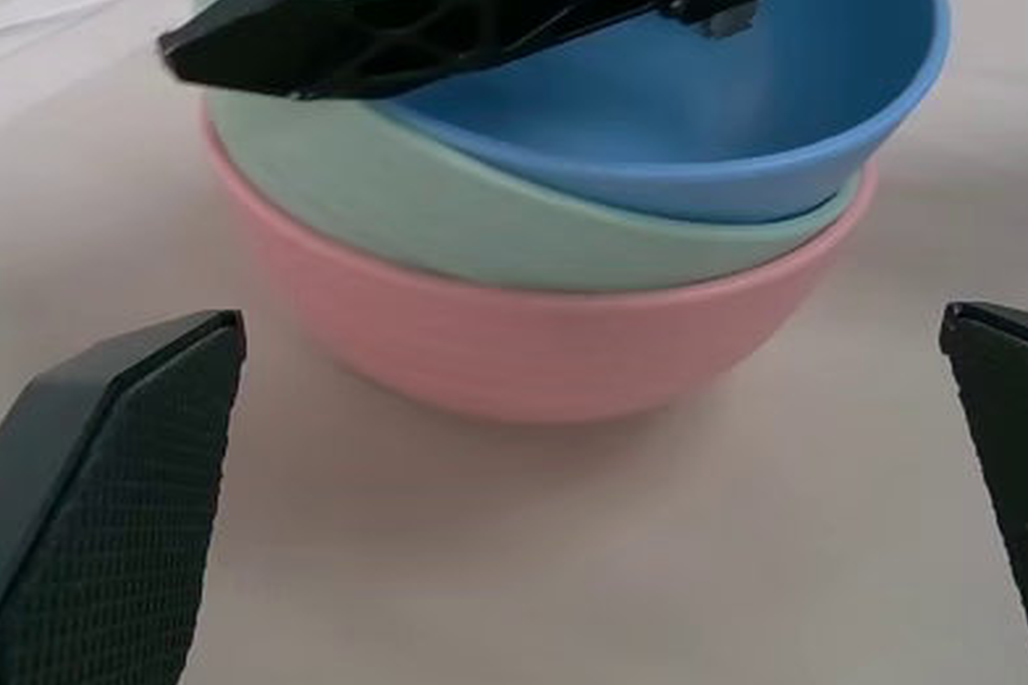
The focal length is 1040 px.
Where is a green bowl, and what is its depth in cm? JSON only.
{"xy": [371, 182], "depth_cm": 16.0}
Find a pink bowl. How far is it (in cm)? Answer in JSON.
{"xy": [491, 352], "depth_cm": 18.0}
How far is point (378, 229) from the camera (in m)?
0.17
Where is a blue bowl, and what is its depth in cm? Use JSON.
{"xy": [643, 116], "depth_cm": 23.4}
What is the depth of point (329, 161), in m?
0.16
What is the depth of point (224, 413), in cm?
9.6
